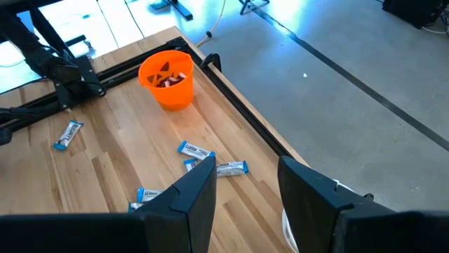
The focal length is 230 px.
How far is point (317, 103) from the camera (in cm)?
176.0
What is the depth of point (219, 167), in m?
0.552
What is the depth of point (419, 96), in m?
1.753
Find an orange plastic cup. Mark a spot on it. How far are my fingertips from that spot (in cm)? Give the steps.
Where the fingertips would meet: pixel (251, 165), depth ~ 10.9 cm
Orange plastic cup: pixel (170, 62), depth ~ 67.4 cm
Ahead = object depth - fingertip depth = 67.4 - 10.9 = 56.5 cm
Right of the fingertips ~ -18.4 cm
Down from the fingertips ~ -20.7 cm
Straight-line distance = sqrt(ahead**2 + right**2 + down**2) = sqrt(56.5**2 + (-18.4)**2 + (-20.7)**2) = 62.9 cm
